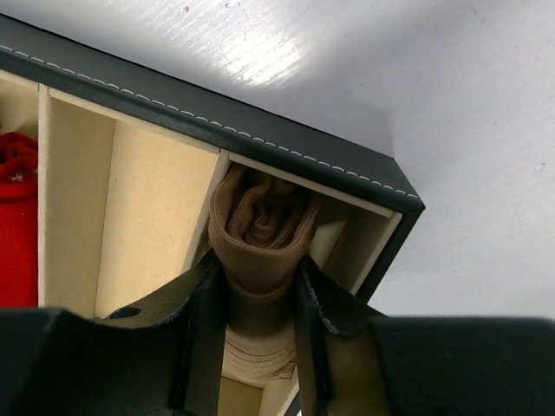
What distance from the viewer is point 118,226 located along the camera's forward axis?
0.570 ft

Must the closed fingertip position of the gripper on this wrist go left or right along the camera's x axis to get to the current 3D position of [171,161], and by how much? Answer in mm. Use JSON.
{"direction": "left", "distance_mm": 42}

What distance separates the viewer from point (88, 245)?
0.538 ft

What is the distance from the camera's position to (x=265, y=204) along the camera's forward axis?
122 mm

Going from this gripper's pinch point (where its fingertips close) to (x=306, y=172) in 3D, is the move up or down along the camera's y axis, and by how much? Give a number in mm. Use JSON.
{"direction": "up", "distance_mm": 29}

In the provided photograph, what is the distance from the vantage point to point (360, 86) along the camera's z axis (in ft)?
0.44

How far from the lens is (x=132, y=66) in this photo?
0.14 m

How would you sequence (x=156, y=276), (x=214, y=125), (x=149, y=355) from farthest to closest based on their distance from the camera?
(x=156, y=276), (x=214, y=125), (x=149, y=355)

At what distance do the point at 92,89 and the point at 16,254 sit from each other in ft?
0.25

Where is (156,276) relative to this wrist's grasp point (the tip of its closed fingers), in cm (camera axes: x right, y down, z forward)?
(-6.0, 1.9, 3.7)

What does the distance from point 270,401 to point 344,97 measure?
0.16m

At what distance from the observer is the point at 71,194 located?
134mm

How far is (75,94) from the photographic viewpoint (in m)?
0.10

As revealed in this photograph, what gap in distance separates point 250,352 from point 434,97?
0.13 metres

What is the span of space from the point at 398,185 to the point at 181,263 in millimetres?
120

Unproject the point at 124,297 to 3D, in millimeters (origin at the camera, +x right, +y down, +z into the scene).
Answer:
(-88, 51, 196)

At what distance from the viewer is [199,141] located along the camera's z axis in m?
0.10

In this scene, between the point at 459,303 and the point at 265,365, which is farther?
the point at 459,303

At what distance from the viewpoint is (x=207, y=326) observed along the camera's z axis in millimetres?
99

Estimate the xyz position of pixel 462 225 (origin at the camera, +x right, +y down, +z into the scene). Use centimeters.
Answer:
(8.7, 0.7, 15.7)

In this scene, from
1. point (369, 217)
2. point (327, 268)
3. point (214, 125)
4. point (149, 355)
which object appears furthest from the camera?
point (327, 268)

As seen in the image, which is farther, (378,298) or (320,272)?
(378,298)

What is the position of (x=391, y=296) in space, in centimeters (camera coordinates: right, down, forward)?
(6.1, 4.6, 18.0)

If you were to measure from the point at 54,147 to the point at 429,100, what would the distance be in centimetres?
14.0

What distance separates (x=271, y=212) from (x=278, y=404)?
10.3 cm

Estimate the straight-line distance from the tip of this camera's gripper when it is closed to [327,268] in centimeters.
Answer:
3.6
